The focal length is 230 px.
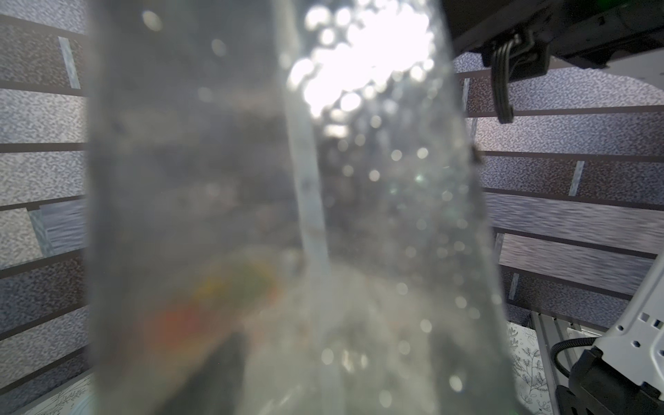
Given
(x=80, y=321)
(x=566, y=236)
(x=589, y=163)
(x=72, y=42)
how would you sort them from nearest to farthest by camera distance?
(x=72, y=42) → (x=80, y=321) → (x=589, y=163) → (x=566, y=236)

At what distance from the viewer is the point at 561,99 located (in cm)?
48.4

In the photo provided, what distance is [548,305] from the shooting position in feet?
1.857

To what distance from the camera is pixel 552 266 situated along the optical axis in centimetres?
54.6

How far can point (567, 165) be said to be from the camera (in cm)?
49.9

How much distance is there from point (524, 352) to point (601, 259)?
0.840 feet

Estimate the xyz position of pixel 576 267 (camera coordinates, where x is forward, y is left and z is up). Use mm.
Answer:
(523, -542, -130)

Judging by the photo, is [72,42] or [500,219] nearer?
[72,42]

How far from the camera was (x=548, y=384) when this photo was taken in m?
0.409

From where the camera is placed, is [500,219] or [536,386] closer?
[536,386]

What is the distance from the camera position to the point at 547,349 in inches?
19.00

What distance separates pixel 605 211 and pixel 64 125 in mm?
1036

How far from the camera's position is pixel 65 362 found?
431 millimetres

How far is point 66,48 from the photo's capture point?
390 millimetres

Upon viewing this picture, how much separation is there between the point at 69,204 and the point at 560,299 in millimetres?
1036

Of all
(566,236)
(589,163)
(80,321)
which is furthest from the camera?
(566,236)

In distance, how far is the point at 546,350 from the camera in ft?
1.563

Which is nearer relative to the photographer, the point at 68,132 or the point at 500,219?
the point at 68,132

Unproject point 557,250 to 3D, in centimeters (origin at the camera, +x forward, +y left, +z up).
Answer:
(53.4, -51.0, -9.5)

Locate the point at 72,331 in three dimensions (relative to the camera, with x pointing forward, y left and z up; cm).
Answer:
(43.6, 49.3, -21.9)

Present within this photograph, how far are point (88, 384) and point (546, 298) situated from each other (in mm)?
964

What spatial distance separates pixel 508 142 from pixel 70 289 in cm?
94.3

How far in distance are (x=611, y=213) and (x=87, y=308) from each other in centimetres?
106.1
